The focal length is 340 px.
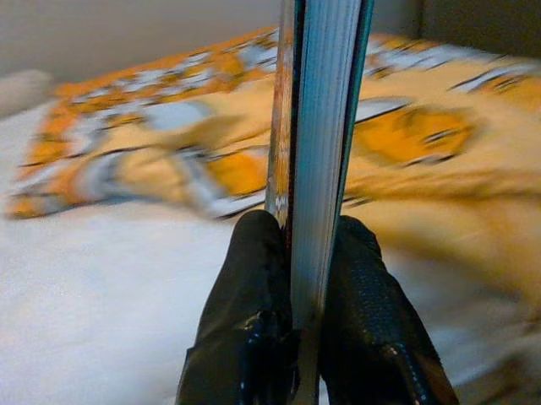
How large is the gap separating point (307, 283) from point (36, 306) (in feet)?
1.318

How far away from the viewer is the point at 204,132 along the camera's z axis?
1.662ft

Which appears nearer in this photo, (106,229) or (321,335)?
(321,335)

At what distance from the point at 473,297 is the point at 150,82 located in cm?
94.6

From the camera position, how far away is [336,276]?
0.067m

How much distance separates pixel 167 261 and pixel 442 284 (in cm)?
28.2

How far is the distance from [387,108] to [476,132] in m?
0.120

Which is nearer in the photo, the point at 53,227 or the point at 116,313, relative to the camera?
the point at 116,313

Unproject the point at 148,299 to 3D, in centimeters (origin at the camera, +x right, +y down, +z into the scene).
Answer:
(-12.3, 9.9, 34.0)

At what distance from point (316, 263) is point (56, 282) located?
0.414 meters

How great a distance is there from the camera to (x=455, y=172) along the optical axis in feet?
1.091

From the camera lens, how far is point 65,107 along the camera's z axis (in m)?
0.960

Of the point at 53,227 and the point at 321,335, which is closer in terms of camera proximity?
the point at 321,335

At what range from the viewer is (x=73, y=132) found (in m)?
0.777

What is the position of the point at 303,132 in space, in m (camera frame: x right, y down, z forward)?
(0.006, -0.012, 0.062)

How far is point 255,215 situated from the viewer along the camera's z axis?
0.275ft

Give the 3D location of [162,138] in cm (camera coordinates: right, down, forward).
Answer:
(-14.9, -8.3, 46.6)

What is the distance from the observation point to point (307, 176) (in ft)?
0.208

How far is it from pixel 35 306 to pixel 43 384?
3.69 inches

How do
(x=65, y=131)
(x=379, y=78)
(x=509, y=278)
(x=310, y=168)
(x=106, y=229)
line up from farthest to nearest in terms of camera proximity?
(x=65, y=131) → (x=379, y=78) → (x=106, y=229) → (x=509, y=278) → (x=310, y=168)

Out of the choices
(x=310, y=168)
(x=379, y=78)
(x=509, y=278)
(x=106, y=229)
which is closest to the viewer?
(x=310, y=168)

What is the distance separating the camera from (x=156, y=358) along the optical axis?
0.305m

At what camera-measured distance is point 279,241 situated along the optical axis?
0.074 m
